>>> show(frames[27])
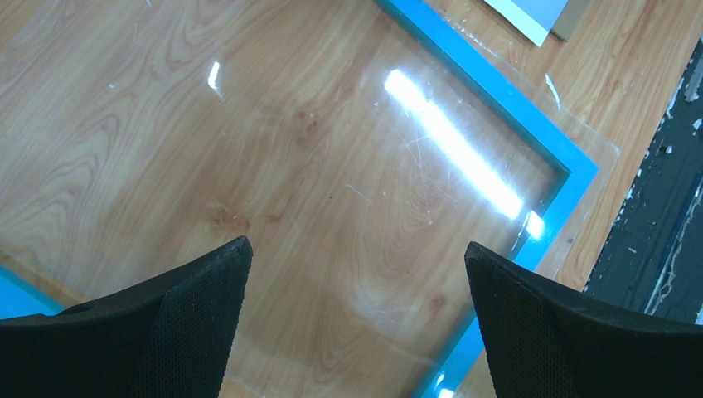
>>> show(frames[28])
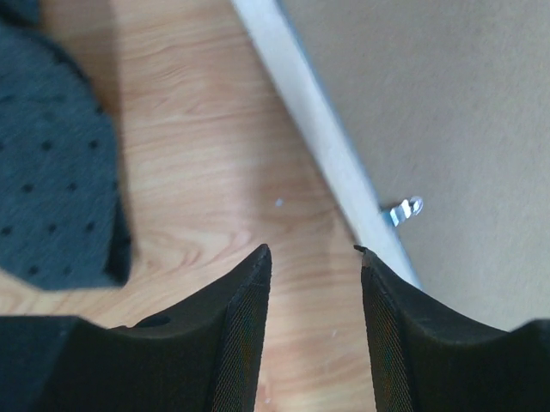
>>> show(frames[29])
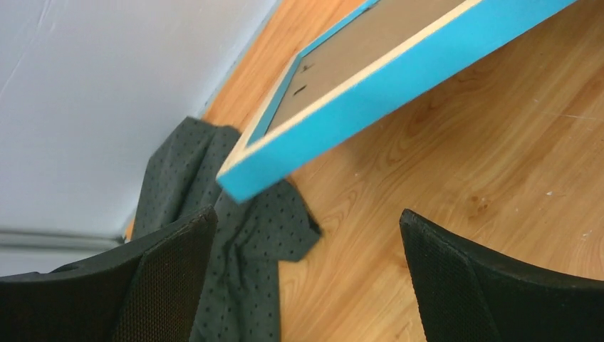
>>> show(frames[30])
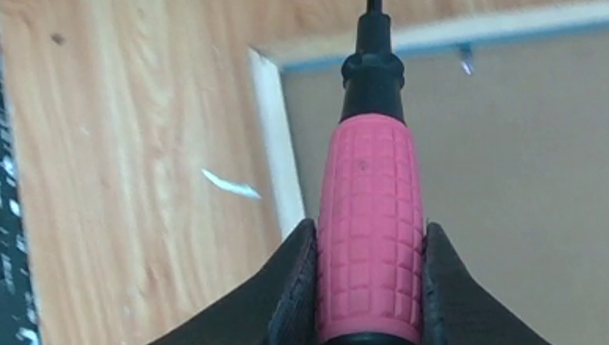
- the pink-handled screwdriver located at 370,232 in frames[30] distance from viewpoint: 12.6 centimeters
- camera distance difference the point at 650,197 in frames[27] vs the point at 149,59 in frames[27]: 8.3 centimeters
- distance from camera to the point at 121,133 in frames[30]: 39.9 centimeters
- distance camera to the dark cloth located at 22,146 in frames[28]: 17.8 centimeters
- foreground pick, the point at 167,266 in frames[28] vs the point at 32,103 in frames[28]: the point at 32,103 in frames[28]
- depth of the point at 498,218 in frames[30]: 38.7 centimeters
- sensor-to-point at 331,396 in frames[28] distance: 20.8 centimeters
